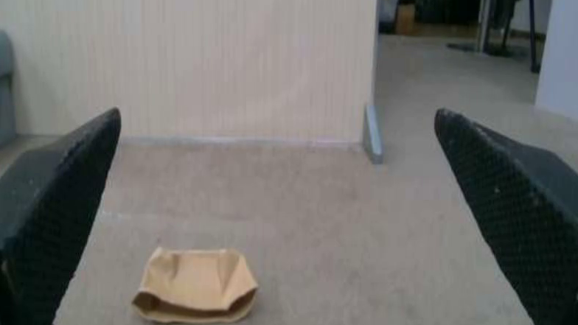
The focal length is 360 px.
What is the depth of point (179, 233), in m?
0.77
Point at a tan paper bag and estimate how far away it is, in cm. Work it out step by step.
Pixel: (194, 287)
Edge pixels: (140, 284), (257, 288)
Apparent span = √((257 − 140)² + (288 − 284)²) = 117 px
Physical span ≈ 18.1 cm
Distance = focal length × physical span ÷ apparent span = 360 × 18.1 ÷ 117 = 55.7 cm
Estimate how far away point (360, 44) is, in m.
1.16
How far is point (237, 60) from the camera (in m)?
1.19
